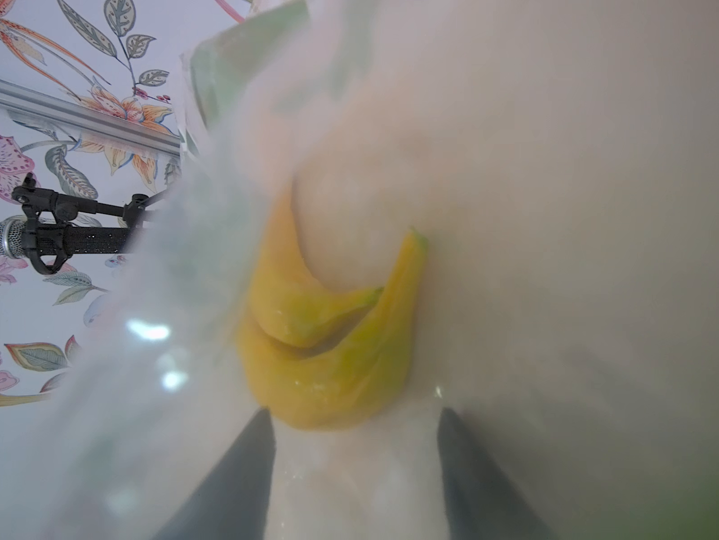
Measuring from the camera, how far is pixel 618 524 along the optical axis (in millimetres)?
66

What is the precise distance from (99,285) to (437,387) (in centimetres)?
73.3

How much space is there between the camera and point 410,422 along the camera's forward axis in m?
0.110

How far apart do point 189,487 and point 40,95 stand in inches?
28.22

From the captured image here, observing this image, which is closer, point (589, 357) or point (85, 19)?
point (589, 357)

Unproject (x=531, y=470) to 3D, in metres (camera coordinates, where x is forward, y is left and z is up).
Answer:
(0.079, -0.045, -0.048)

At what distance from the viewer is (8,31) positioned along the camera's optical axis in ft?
1.414

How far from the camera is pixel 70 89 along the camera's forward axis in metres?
0.538

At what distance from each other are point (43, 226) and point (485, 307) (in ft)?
1.923

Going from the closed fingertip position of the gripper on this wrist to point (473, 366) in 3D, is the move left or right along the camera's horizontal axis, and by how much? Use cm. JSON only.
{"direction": "right", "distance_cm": 3.4}

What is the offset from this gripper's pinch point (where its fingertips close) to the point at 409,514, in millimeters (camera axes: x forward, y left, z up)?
(11, -16, -32)

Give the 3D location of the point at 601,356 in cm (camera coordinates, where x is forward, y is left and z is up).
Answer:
(7.0, -5.6, -1.8)

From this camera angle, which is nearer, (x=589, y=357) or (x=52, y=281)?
(x=589, y=357)

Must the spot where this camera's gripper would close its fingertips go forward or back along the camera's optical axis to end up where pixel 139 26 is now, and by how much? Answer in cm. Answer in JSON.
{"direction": "forward", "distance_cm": 32.9}

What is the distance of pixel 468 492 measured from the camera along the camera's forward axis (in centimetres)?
7.4

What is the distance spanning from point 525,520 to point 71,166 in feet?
2.734

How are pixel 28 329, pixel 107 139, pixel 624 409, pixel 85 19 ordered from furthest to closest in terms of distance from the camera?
1. pixel 107 139
2. pixel 28 329
3. pixel 85 19
4. pixel 624 409

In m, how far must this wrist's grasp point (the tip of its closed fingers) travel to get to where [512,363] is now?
0.049

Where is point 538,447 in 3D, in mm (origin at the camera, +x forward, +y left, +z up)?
(79, -46, -42)

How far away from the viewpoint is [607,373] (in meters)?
0.069

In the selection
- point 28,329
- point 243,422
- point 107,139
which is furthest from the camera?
point 107,139

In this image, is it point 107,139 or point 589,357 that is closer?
point 589,357

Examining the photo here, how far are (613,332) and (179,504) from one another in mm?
370

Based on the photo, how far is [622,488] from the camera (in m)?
0.066

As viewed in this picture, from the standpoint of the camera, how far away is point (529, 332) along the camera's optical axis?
3.25 inches

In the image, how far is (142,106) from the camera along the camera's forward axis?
57.8 centimetres

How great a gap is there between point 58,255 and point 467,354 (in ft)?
1.960
